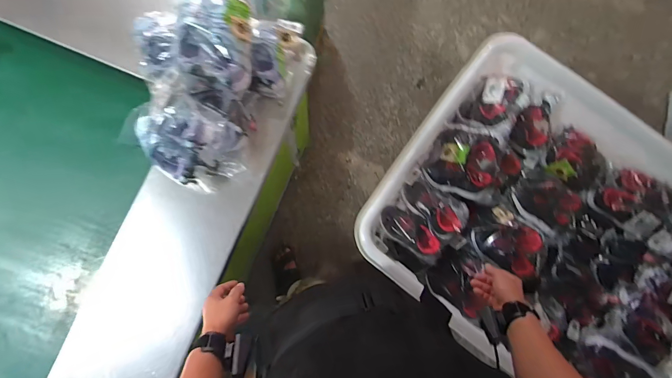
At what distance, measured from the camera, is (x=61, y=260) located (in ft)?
2.582

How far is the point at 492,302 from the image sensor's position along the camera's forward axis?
2.572 feet

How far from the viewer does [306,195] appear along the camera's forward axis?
1531 mm

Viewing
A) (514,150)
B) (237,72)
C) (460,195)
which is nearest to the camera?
(237,72)

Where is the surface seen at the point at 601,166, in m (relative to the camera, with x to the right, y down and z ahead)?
(0.856, -0.074, 1.130)

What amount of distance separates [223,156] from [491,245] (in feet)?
2.634

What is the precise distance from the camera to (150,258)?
798 mm

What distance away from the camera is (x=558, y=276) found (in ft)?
3.486

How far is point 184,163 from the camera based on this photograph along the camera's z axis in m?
0.722

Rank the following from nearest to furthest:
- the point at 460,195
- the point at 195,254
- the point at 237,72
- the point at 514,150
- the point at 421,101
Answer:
the point at 237,72 → the point at 195,254 → the point at 460,195 → the point at 514,150 → the point at 421,101

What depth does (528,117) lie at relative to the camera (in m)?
1.072

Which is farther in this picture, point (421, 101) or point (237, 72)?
point (421, 101)

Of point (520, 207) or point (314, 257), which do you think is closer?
point (520, 207)

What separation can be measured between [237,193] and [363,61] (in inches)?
44.50

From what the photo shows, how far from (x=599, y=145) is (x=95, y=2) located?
5.596ft

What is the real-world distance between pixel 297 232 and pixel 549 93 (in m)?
1.046

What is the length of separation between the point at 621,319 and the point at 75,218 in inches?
56.69

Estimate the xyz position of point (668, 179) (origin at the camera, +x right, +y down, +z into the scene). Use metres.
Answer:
(1.173, -0.033, 1.235)

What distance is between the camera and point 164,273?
0.797m

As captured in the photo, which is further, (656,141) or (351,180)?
(351,180)

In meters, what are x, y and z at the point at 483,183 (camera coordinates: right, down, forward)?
(0.425, -0.015, 1.010)

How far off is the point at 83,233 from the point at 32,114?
322 mm

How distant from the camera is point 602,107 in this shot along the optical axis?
41.74 inches
